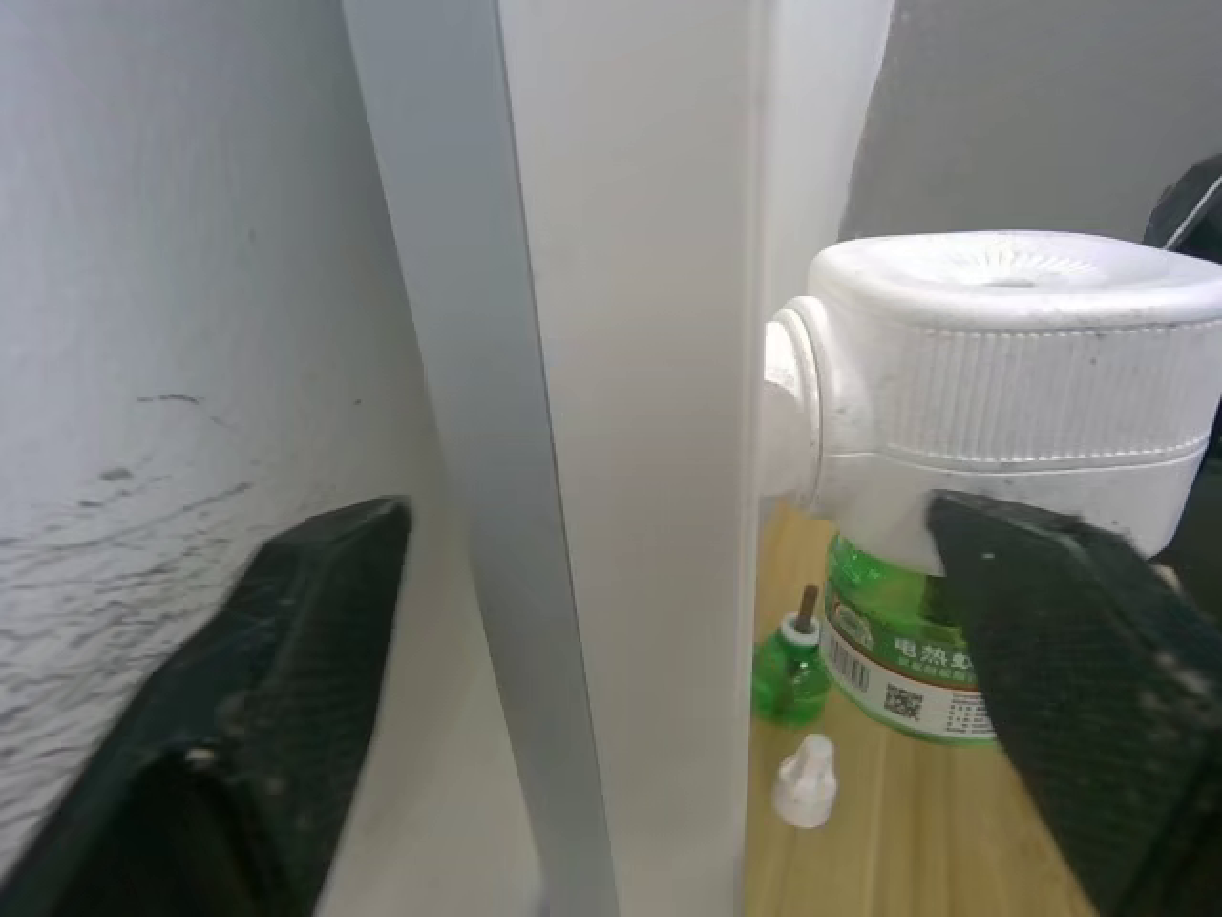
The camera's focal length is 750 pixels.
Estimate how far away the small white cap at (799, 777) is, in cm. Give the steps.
Actual size ≈ 2.1 cm
Edge pixels: (779, 770), (837, 790)
Apparent size = √((837 − 779)² + (790 − 770)²) = 61 px
Depth = focal length × actual size / apparent size = 750 × 2.1 / 61 = 25.8 cm
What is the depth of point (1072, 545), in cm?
7.3
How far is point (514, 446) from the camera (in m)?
0.08
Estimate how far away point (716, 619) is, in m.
0.10
